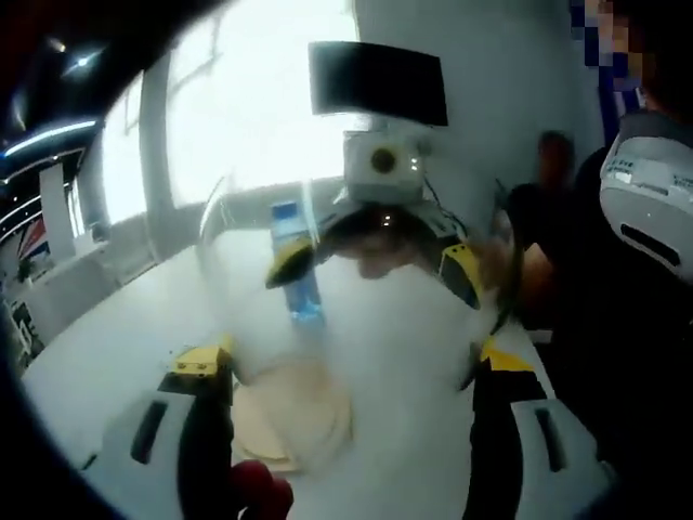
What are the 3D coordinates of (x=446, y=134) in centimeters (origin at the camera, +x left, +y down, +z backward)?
(-46.4, -57.4, -96.3)

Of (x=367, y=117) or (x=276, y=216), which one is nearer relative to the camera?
(x=276, y=216)

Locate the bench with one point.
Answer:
(119, 346)

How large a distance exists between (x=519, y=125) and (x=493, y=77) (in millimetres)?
292

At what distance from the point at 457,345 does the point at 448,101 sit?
1.108 m

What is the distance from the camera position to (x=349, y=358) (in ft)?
1.028

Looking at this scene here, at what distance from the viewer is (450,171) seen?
1033 mm

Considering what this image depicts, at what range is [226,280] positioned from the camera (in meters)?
0.589

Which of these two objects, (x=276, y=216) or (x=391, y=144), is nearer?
(x=391, y=144)

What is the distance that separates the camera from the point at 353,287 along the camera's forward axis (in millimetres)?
509

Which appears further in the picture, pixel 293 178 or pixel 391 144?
pixel 293 178

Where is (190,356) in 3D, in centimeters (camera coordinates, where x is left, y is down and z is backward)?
(7.7, 5.0, -8.0)

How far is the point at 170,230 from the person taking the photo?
1.719 meters

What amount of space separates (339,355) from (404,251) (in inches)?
7.64

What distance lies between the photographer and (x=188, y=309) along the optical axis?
1.464 feet

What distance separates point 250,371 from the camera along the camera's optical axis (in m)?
0.281

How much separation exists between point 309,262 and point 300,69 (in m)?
1.530

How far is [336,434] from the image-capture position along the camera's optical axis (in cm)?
18.4
